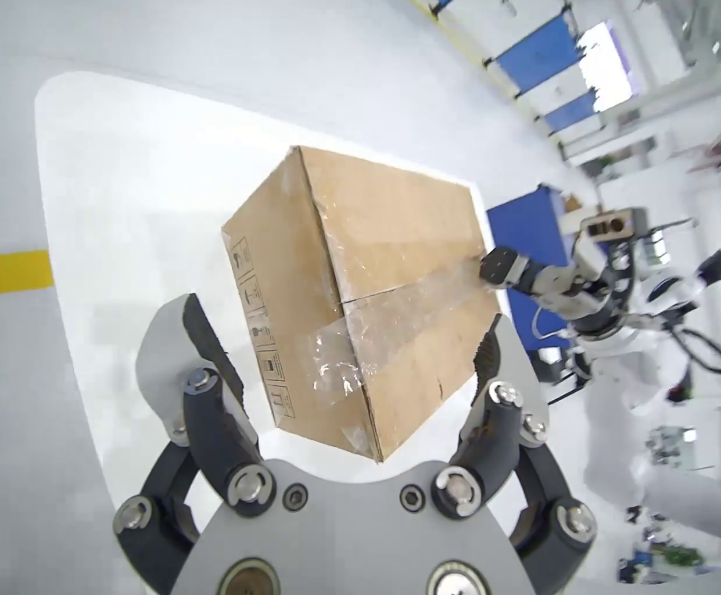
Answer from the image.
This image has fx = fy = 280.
- how far away is the spot at pixel (x=620, y=139) from the spot at pixel (x=142, y=368)
I need it in metres.
- 7.768 m
- How much depth separates the spot at pixel (x=142, y=368) from the spot at pixel (x=406, y=53) (metres)?
- 2.235 m
- What's the range from the camera to the spot at pixel (x=620, y=139) (metres)?
- 5.109 m
- Find the real distance, not the image one, between the spot at pixel (x=296, y=199) and the spot at pixel (x=406, y=53). I need it in metres.
- 2.936 m
